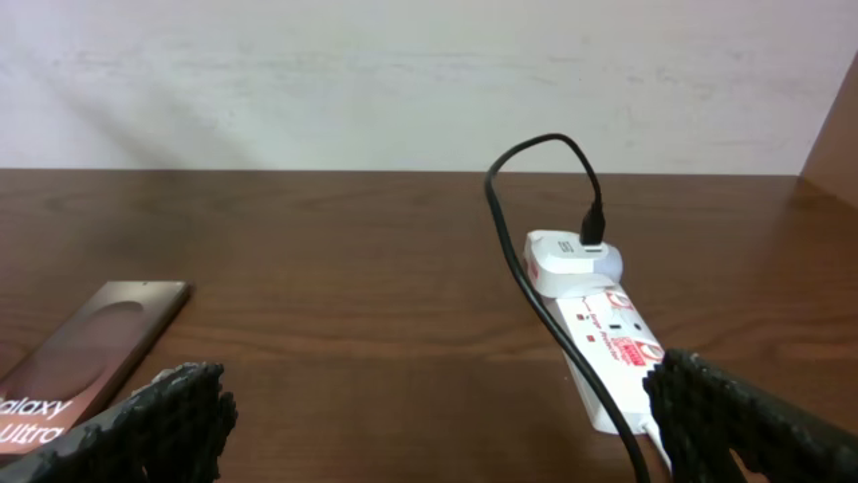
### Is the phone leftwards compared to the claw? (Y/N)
Y

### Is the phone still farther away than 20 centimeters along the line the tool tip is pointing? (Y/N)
N

